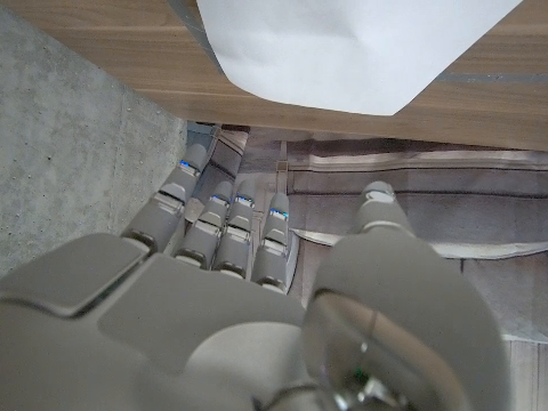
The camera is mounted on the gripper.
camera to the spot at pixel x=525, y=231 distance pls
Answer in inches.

Depth: 20.2 inches.

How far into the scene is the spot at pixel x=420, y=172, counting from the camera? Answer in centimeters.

54.6 centimeters, roughly.

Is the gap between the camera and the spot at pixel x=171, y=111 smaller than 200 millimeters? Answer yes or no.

no

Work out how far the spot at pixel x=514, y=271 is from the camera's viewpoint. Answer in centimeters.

That's 51.4 centimeters.

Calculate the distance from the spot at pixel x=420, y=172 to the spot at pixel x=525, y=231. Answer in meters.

Roughly 0.218 meters in a straight line.

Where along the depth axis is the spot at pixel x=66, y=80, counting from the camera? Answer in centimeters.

Its depth is about 37.3 centimeters.

